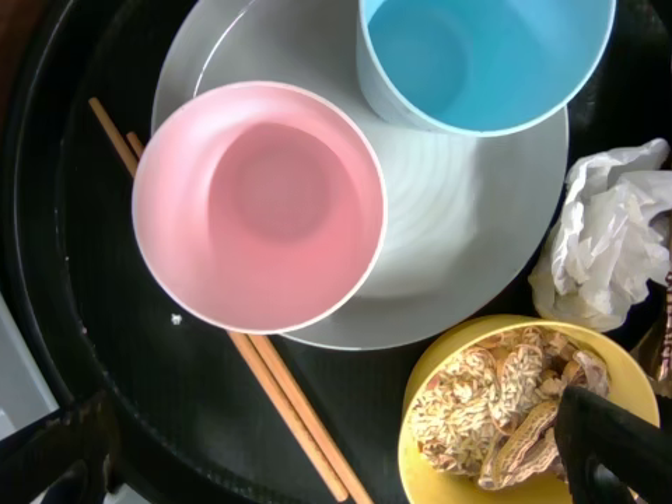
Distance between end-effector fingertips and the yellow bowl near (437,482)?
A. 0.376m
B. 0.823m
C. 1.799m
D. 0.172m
D. 0.172m
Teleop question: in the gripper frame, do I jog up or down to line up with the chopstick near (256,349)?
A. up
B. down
B. down
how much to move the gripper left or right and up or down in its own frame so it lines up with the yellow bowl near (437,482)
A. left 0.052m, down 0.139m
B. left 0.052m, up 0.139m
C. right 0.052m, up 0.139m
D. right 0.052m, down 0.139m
D. right 0.052m, down 0.139m
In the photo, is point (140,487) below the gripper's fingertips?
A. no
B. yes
B. yes
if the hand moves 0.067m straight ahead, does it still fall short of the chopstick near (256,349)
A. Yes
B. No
A. Yes
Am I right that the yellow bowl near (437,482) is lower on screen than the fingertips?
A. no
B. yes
B. yes
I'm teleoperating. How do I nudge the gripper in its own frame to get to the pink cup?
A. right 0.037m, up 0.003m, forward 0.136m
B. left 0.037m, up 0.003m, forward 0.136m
B. left 0.037m, up 0.003m, forward 0.136m
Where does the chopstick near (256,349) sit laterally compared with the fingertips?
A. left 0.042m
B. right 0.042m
A. left 0.042m
